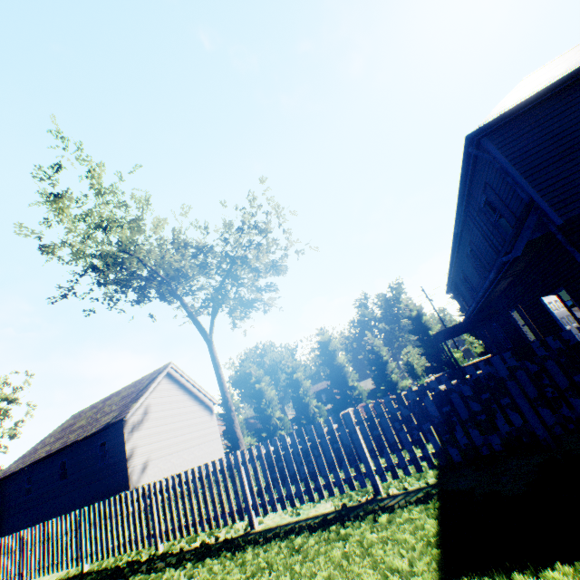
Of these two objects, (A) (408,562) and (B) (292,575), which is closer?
(A) (408,562)

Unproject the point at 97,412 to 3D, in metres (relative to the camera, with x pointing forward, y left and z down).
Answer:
(27.22, 18.07, 11.53)

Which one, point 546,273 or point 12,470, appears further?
point 12,470

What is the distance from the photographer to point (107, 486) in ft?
69.4

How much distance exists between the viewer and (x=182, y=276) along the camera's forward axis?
978 inches

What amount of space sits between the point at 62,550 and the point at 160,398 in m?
18.9

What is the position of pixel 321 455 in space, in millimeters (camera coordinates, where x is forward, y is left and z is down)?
(5461, -589, 3114)

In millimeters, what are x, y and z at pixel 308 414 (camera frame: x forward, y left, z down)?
(34562, -2214, 14851)

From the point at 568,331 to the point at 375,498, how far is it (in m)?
3.99

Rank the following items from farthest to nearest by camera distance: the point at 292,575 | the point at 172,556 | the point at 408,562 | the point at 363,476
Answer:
the point at 172,556, the point at 363,476, the point at 292,575, the point at 408,562

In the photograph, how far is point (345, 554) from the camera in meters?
3.33

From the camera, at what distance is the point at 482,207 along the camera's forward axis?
10.7 metres

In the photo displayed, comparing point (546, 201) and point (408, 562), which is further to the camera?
point (546, 201)

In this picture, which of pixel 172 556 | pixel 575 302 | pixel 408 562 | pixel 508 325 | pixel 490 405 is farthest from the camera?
pixel 508 325

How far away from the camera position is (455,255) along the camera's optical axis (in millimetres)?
17234

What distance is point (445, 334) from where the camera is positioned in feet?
64.2

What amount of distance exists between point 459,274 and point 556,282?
11537mm

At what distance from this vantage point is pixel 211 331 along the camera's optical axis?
20.6 m

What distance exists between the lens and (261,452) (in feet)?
19.6

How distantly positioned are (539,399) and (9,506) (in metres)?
39.7

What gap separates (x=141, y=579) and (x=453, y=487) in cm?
560

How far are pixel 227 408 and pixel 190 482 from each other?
39.4ft

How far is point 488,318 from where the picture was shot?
18.2 meters
